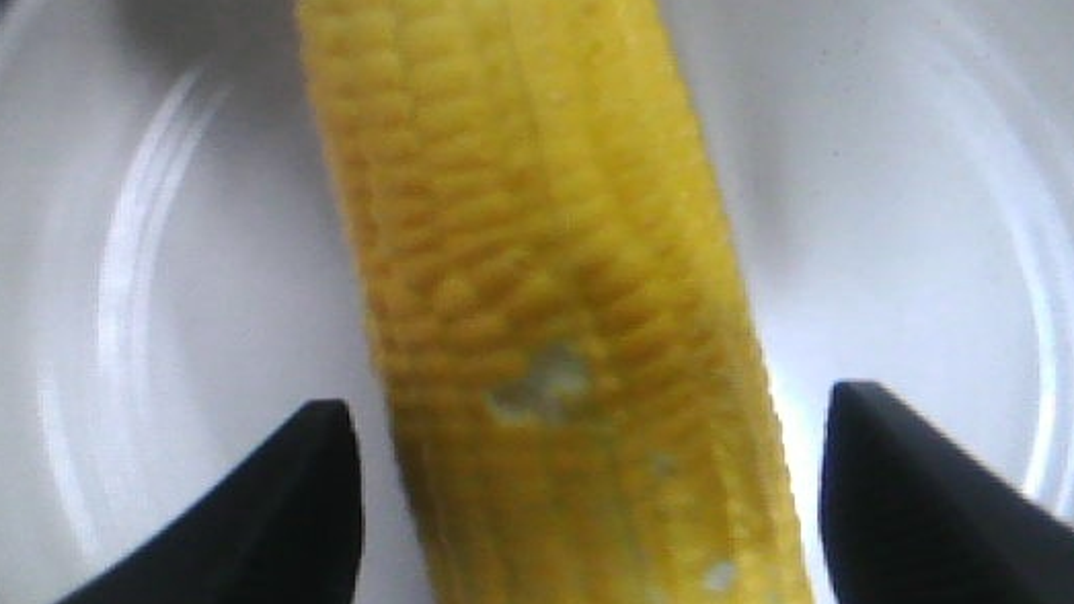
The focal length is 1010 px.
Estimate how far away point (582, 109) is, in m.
0.101
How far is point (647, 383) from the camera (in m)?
0.102
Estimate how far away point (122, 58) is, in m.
0.145
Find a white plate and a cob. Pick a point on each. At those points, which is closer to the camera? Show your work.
White plate: pixel (988, 132), depth: about 14.3 cm
Cob: pixel (567, 360), depth: about 10.0 cm
Compare the depths: 10.0 < 14.3
Answer: cob
